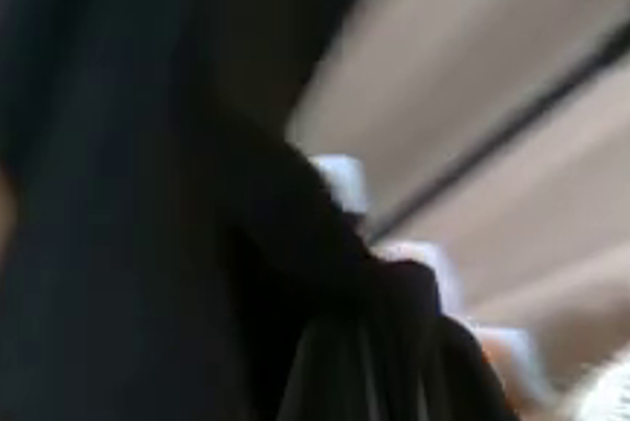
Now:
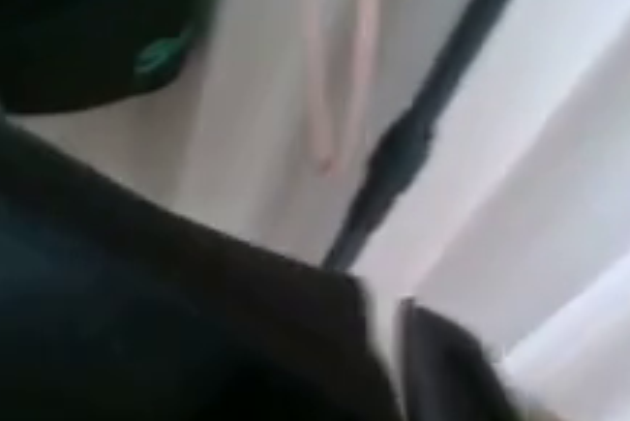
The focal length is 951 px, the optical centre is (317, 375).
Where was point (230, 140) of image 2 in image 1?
out of view
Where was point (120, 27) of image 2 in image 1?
out of view
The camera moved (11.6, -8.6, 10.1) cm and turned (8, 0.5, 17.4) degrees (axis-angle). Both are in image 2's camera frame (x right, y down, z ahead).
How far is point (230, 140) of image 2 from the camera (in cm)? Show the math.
Same point in image 1: out of view, so can't triangulate
Depth ≈ 93.9 cm
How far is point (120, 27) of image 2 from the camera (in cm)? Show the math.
Same point in image 1: out of view, so can't triangulate
Depth ≈ 70.7 cm
